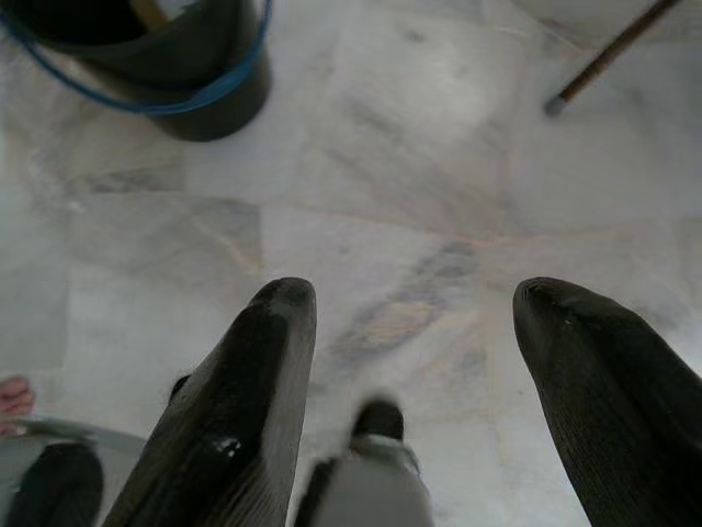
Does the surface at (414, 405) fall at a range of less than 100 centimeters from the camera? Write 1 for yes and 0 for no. 1
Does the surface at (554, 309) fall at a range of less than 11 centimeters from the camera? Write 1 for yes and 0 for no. 1
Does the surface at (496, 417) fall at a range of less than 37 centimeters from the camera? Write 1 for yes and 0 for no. 0
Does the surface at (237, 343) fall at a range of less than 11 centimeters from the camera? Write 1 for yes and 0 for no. 1
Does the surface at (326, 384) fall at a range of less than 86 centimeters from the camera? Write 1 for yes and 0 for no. 1
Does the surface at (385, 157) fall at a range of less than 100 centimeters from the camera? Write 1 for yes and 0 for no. 1
